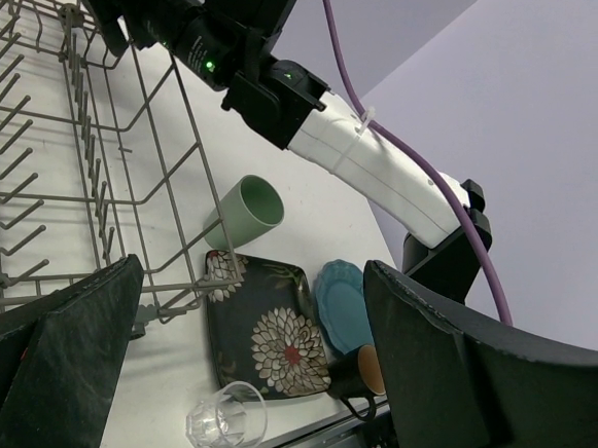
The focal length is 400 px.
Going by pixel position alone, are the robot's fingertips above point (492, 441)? yes
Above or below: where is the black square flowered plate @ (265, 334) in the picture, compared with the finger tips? below
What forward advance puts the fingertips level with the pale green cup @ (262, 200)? ~30.2 cm
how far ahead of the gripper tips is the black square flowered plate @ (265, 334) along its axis ~14.6 cm
